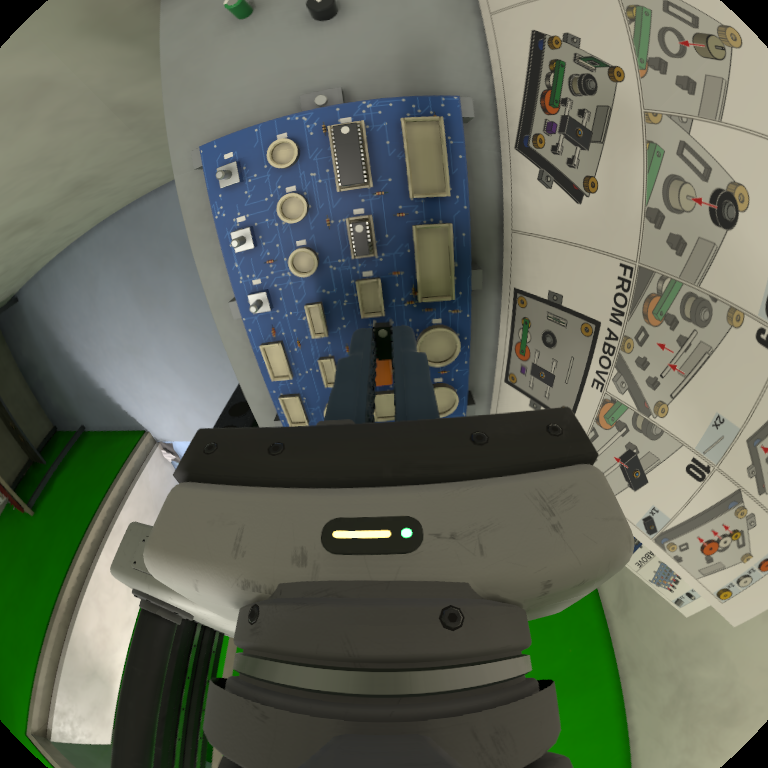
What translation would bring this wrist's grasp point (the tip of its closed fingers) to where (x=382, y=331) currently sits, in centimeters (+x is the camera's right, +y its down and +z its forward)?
(-0.1, -0.5, -0.8)

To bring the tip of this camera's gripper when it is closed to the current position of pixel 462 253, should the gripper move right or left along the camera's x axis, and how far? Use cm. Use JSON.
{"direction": "right", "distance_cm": 4.9}

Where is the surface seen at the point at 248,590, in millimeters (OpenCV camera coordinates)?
(-25, 38, 44)

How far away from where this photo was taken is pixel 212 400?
137.2cm

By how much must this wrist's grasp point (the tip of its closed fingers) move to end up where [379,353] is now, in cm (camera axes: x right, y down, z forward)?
(-0.2, 0.5, 0.0)

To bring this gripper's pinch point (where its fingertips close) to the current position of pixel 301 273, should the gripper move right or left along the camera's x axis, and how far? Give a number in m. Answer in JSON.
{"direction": "left", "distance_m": 0.051}

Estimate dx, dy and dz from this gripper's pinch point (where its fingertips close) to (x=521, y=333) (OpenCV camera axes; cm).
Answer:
(9.9, -1.5, 4.2)

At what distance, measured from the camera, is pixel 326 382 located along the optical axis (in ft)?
0.748

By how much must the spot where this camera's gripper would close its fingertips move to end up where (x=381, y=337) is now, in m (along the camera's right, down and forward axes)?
(-0.001, -0.002, -0.006)

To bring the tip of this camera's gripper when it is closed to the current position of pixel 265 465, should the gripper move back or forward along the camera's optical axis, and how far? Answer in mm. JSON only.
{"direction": "back", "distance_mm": 93}

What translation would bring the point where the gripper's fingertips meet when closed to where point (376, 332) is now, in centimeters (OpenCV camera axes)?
(-0.4, -0.5, -0.7)

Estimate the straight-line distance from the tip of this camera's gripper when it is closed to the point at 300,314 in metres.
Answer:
0.073

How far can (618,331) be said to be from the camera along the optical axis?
13.5 centimetres

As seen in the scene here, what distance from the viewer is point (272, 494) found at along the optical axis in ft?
0.201

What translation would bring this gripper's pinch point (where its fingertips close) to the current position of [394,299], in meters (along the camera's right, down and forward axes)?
(0.007, -0.033, 0.032)

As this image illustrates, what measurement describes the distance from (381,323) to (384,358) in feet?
0.063

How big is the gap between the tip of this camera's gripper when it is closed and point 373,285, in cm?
4.8

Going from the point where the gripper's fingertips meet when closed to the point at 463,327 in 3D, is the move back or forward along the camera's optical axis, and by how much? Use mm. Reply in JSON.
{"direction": "forward", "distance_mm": 43}
